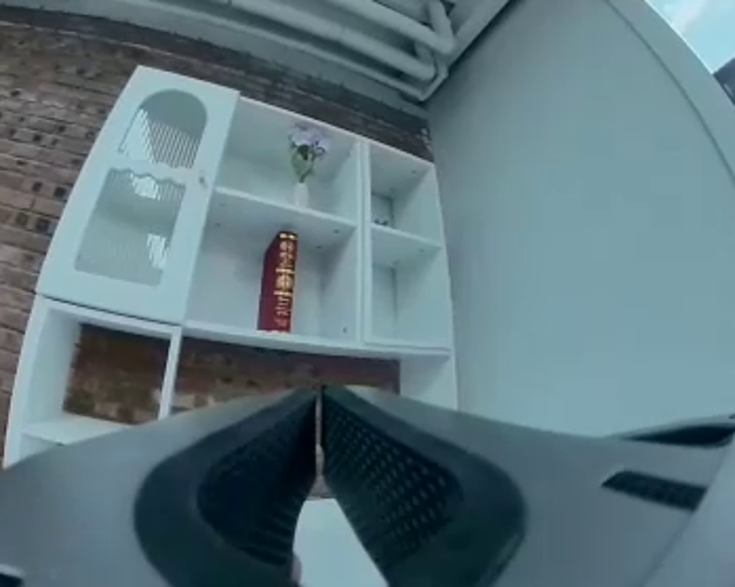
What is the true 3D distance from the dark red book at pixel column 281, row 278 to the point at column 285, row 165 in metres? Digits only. 0.464
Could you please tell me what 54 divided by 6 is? It is 9
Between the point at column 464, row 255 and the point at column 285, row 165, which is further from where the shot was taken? point at column 464, row 255
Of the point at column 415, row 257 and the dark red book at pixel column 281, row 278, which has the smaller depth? dark red book at pixel column 281, row 278
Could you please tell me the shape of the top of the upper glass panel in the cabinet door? The top of the upper glass panel is a rounded arch.
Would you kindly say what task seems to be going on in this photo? A gripper seems to be facing a white shelving unit, perhaps to pick up or place an item there.
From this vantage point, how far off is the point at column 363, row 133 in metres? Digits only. 1.357
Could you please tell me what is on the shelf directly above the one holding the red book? Purple flowers in a white vase
